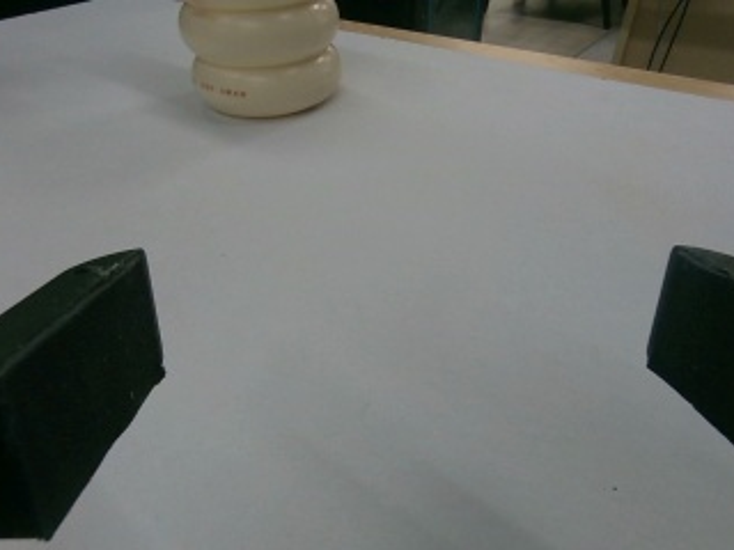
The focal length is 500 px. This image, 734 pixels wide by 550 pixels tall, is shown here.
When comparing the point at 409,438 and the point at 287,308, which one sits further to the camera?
the point at 287,308

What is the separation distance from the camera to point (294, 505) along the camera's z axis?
137 millimetres

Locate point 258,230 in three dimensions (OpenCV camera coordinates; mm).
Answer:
(-52, -21, 237)

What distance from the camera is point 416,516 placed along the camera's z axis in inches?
5.25

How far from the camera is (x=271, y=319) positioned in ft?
0.63

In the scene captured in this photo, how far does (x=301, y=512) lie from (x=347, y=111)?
0.27m

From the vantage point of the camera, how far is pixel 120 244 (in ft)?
0.76

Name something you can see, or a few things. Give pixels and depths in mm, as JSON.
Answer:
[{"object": "cup", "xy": [262, 56], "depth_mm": 301}]

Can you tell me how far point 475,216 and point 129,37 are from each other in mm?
430

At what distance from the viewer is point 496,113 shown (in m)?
0.33

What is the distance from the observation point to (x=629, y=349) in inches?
6.84

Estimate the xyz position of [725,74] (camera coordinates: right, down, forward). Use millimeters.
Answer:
(916, -513, 1259)

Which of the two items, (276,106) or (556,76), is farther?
(556,76)

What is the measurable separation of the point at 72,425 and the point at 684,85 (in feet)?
1.58

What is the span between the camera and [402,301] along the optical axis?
197 millimetres

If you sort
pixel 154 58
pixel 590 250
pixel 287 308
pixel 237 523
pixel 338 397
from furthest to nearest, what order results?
pixel 154 58 > pixel 590 250 > pixel 287 308 > pixel 338 397 > pixel 237 523

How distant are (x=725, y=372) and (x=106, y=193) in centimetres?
27.8

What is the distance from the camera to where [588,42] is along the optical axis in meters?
2.79
